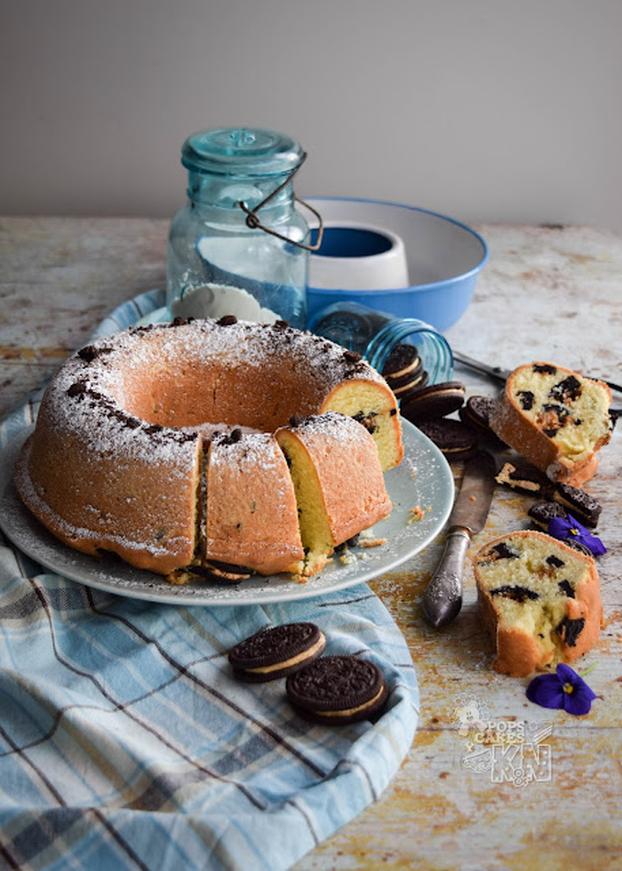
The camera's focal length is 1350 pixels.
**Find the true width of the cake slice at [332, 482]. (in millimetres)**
47 millimetres

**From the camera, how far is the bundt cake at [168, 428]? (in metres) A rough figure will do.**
0.73 metres

